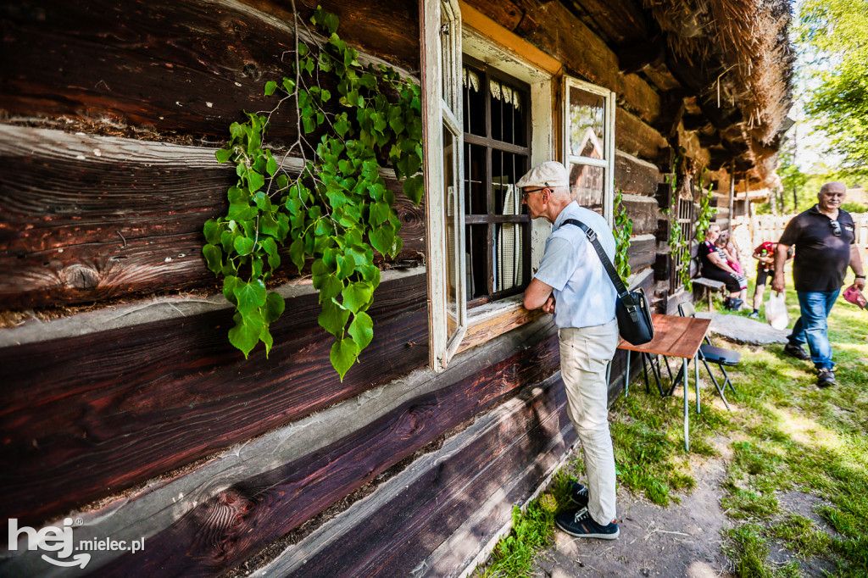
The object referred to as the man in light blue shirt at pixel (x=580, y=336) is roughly 1.7 meters long.
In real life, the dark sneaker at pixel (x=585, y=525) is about 0.3 meters long.
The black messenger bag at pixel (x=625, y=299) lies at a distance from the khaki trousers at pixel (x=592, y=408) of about 0.5 meters.
